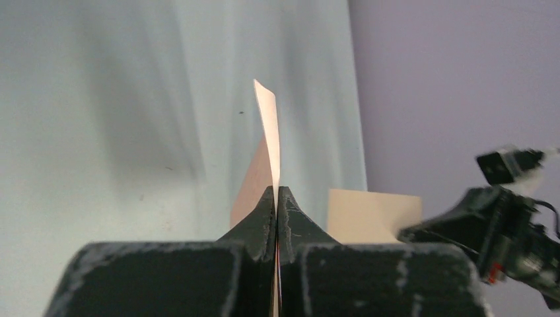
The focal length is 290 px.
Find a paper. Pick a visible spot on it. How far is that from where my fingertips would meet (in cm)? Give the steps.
Where the fingertips would meet: pixel (279, 195), depth ≈ 14.9 cm
Paper: pixel (368, 216), depth ≈ 31.3 cm
Ahead = object depth - fingertip depth = 31.3 - 14.9 = 16.4 cm
Right of the fingertips ≈ 9.7 cm
Down from the fingertips ≈ 4.4 cm
Total distance = √(ahead² + right² + down²) = √(16.4² + 9.7² + 4.4²) = 19.6 cm
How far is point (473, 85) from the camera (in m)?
0.656
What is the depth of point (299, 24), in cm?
50.7
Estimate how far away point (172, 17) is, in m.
0.287
